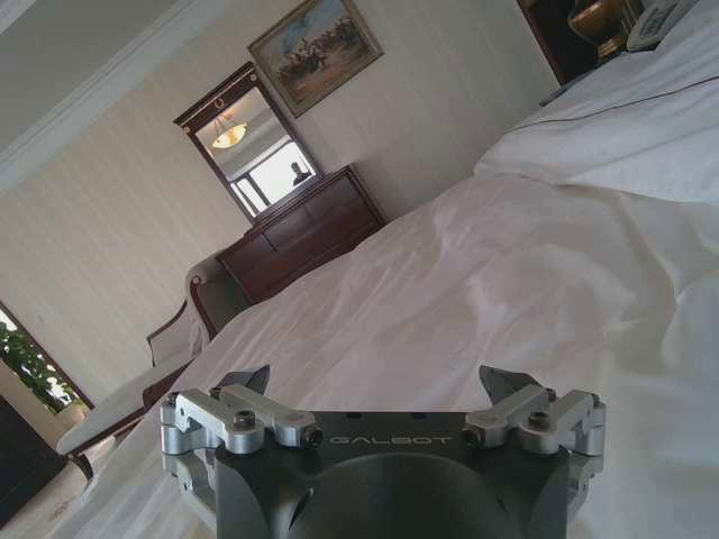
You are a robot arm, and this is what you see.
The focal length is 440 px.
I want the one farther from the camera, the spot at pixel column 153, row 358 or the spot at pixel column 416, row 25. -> I think the spot at pixel column 153, row 358.
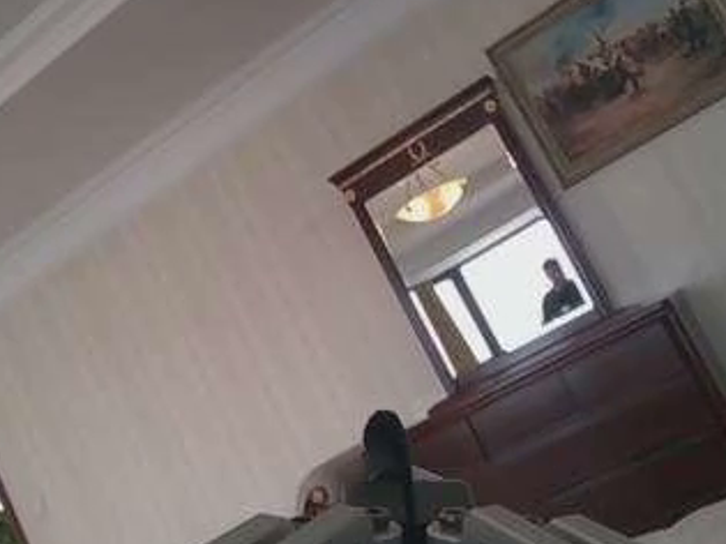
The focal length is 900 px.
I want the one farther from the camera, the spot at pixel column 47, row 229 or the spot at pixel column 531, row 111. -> I think the spot at pixel column 47, row 229.
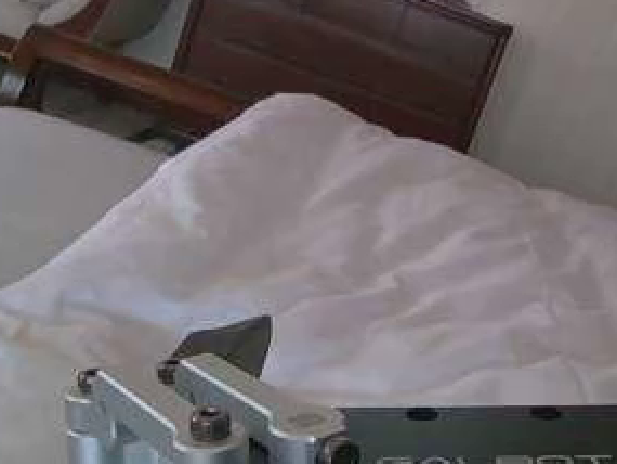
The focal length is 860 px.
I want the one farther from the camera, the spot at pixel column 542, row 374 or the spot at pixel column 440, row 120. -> I think the spot at pixel column 440, row 120.
